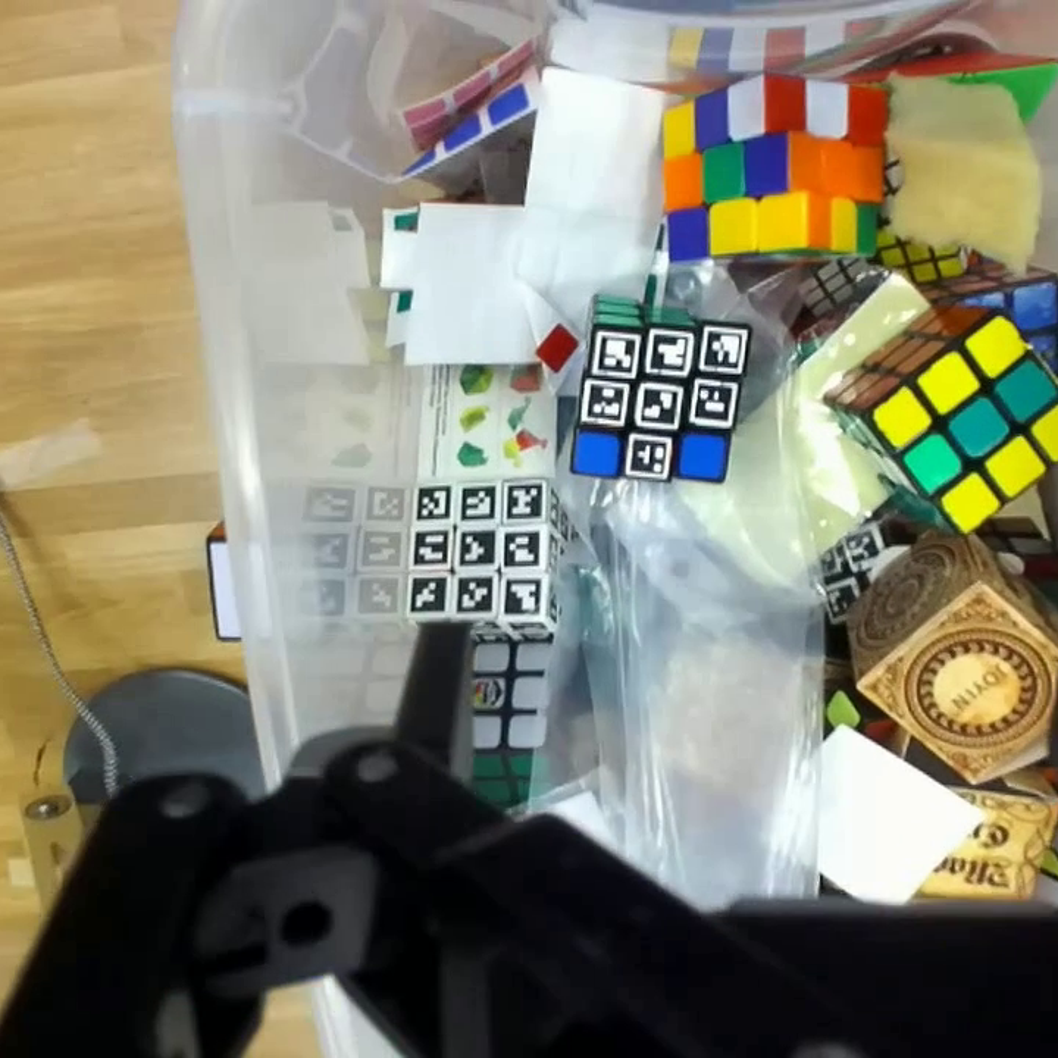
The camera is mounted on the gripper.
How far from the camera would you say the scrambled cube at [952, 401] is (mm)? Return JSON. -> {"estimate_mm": 352}
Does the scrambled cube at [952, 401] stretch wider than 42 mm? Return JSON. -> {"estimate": true}
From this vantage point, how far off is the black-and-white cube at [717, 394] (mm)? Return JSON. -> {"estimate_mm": 373}
